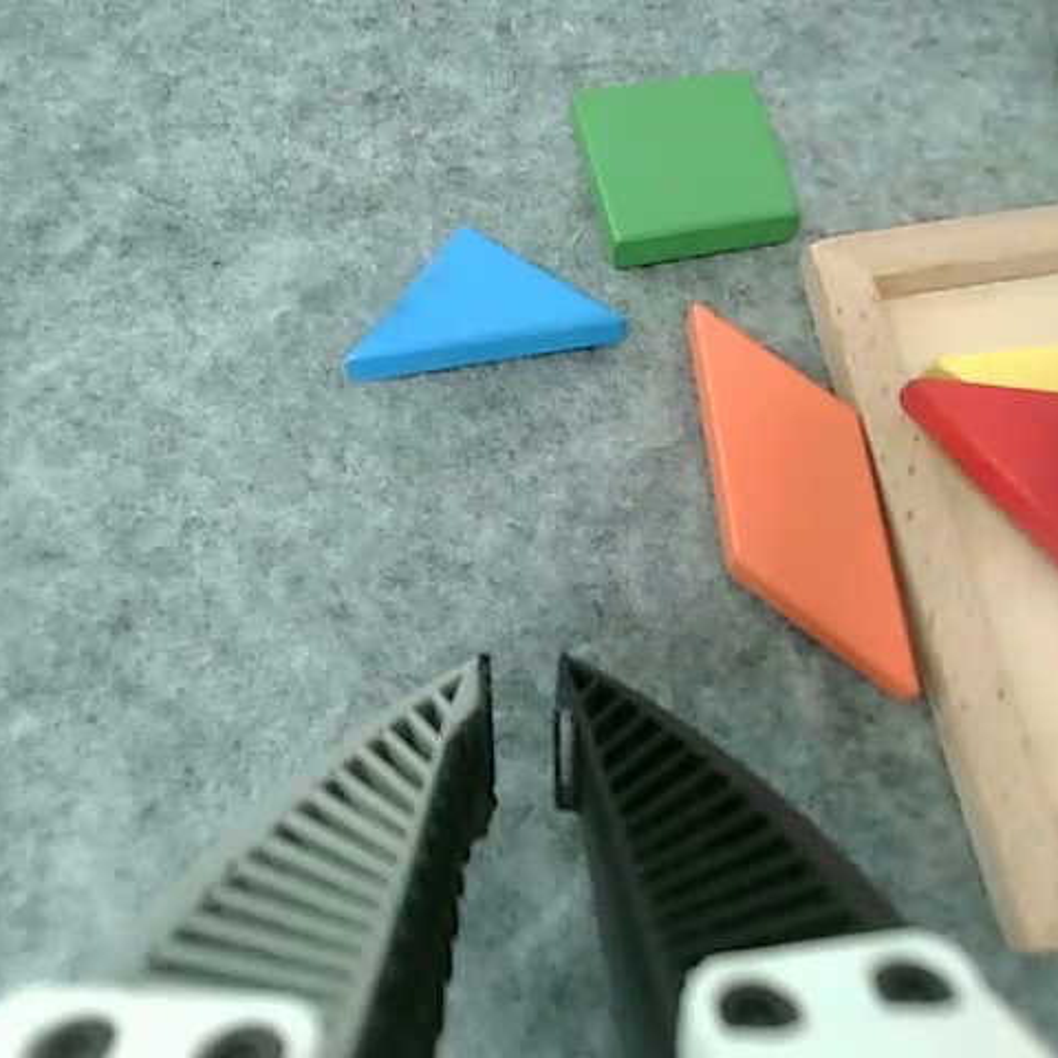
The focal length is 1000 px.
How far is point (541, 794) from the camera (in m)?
0.146
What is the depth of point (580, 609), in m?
0.154
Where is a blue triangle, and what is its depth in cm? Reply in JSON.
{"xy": [481, 309], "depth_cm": 16.4}
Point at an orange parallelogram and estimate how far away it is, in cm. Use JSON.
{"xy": [805, 499], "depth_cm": 15.5}
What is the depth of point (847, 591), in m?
0.149
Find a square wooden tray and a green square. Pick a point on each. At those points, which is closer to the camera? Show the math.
Square wooden tray: pixel (940, 640), depth ≈ 14.6 cm
Green square: pixel (686, 166), depth ≈ 17.5 cm
Compare the depths: 14.6 < 17.5
Answer: square wooden tray
